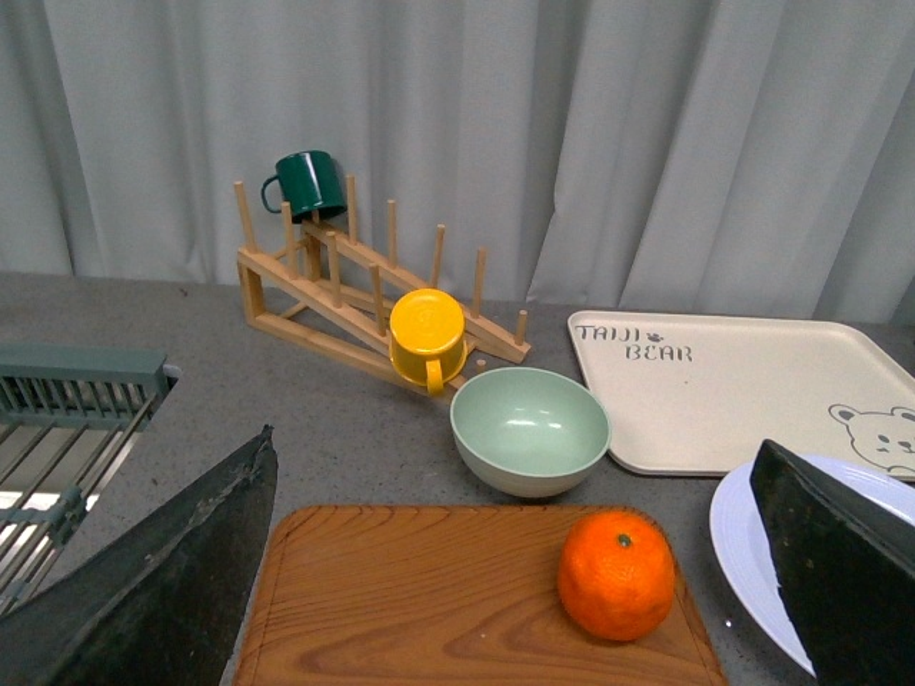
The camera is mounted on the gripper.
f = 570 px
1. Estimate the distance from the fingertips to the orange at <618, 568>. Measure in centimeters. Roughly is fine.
28 centimeters
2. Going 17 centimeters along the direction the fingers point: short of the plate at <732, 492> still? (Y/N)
Y
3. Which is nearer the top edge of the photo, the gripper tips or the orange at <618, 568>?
The gripper tips
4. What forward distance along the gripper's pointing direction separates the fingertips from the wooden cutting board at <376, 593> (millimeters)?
176 millimeters
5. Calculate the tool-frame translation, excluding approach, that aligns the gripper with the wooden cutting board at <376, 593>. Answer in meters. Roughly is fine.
Left 0.06 meters, down 0.27 meters
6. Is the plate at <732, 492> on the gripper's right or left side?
Right
